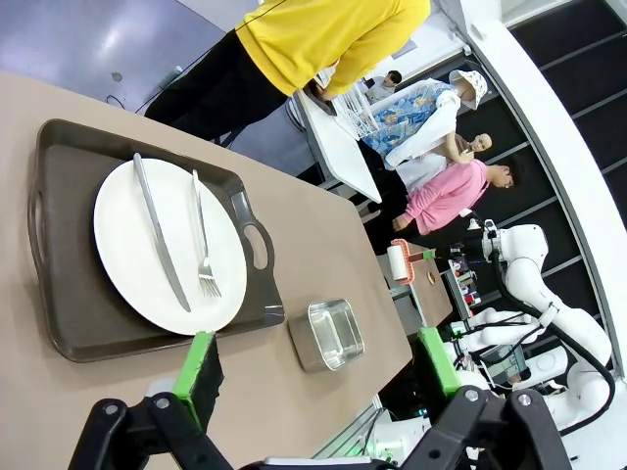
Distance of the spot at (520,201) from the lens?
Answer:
approximately 3.33 m
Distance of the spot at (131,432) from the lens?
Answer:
approximately 0.08 m
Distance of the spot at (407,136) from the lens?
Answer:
approximately 2.00 m
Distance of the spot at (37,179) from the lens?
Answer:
approximately 0.31 m
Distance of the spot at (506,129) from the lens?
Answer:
approximately 3.28 m
